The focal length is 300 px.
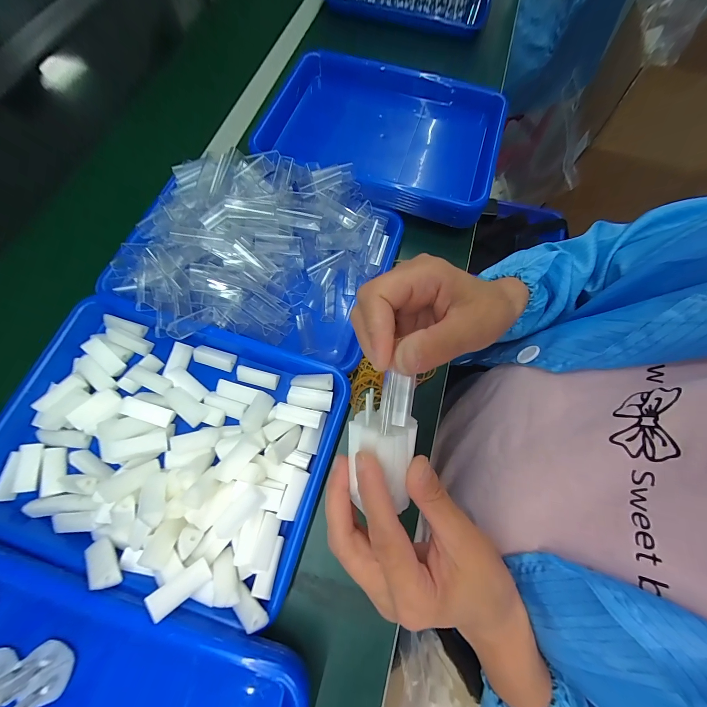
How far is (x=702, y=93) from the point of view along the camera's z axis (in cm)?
66.5

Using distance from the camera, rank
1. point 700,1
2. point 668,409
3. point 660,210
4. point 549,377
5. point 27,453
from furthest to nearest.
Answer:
point 700,1 > point 27,453 > point 660,210 > point 549,377 > point 668,409

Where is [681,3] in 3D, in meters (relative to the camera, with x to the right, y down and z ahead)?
(0.767, -0.820, 0.710)

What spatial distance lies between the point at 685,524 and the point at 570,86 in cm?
152.3

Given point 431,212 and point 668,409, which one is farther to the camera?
point 431,212

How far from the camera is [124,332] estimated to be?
13.81 inches

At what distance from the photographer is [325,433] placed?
0.321m

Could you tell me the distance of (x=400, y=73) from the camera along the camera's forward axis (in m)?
0.476

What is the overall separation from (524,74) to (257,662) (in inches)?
59.38

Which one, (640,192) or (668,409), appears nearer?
(668,409)

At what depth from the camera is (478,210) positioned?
0.395 m

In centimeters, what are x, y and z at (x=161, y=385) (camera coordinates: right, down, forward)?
(-20.4, 3.4, 32.2)

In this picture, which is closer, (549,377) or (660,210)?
(549,377)

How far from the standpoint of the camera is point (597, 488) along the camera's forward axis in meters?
0.187

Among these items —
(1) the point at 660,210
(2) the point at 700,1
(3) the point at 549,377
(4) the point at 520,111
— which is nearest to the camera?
(3) the point at 549,377

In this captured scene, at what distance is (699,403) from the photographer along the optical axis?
0.527 ft

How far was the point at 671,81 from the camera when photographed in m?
0.660

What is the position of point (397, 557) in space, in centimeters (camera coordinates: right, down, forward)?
(2.2, 10.4, 15.4)

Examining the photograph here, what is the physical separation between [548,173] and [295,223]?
1.022 metres

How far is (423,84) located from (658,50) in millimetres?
794

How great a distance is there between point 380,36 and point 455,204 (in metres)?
0.589

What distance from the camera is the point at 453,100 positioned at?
47.0cm

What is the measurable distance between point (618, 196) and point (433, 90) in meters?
0.718
